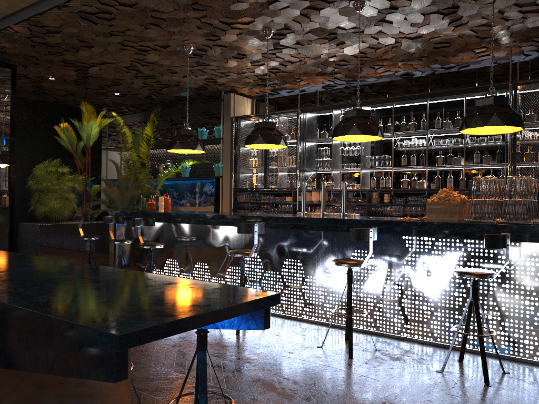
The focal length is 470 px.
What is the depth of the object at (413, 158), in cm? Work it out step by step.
Edge pixels: (413, 149), (413, 166)
Actual size ≈ 28.4 cm
Size in the image = 166 - 149 = 17 px
Depth = focal length · actual size / size in the image = 470 · 28.4 / 17 = 785.2 cm
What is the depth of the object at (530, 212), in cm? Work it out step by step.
Edge pixels: (530, 200), (530, 221)
Actual size ≈ 19.3 cm
Size in the image = 221 - 200 = 21 px
Depth = focal length · actual size / size in the image = 470 · 19.3 / 21 = 432.0 cm
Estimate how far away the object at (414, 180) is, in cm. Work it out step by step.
Edge pixels: (414, 172), (414, 189)
Actual size ≈ 27.6 cm
Size in the image = 189 - 172 = 17 px
Depth = focal length · actual size / size in the image = 470 · 27.6 / 17 = 763.1 cm
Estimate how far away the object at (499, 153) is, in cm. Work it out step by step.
Edge pixels: (499, 145), (499, 163)
Actual size ≈ 27.6 cm
Size in the image = 163 - 145 = 18 px
Depth = focal length · actual size / size in the image = 470 · 27.6 / 18 = 720.7 cm
